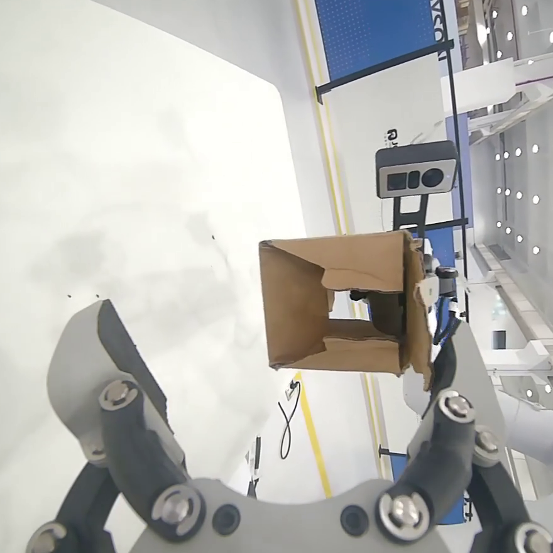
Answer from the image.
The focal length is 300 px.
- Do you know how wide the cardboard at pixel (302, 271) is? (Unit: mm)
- Probably around 93 millimeters.
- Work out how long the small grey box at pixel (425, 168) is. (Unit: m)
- Approximately 0.065 meters.
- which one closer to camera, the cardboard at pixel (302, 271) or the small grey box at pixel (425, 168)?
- The cardboard is the nearer one.
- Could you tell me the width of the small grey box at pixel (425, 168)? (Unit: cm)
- The small grey box at pixel (425, 168): about 4.3 centimeters.
